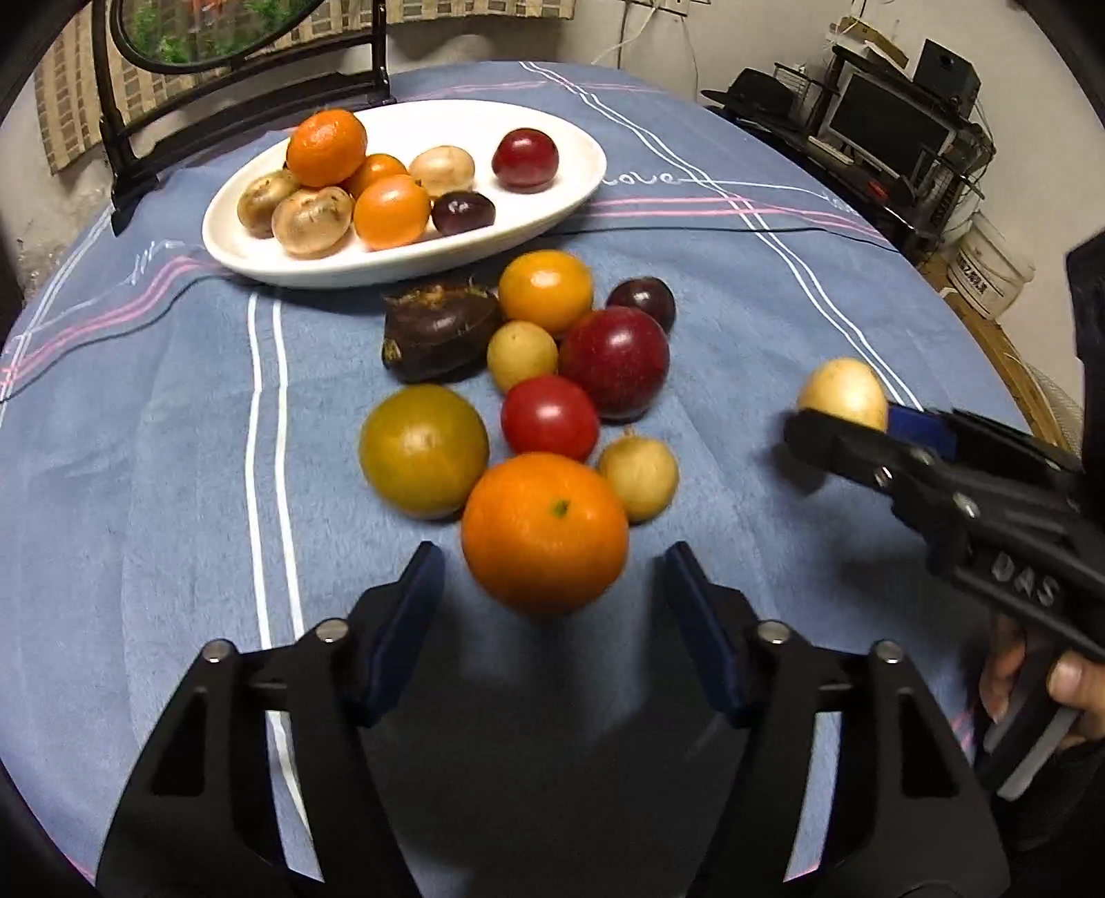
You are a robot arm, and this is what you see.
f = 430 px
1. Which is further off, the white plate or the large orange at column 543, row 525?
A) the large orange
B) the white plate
B) the white plate
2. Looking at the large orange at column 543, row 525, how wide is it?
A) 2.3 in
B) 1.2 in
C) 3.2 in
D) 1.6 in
D) 1.6 in
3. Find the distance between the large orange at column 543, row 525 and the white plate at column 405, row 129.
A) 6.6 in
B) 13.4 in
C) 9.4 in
B) 13.4 in
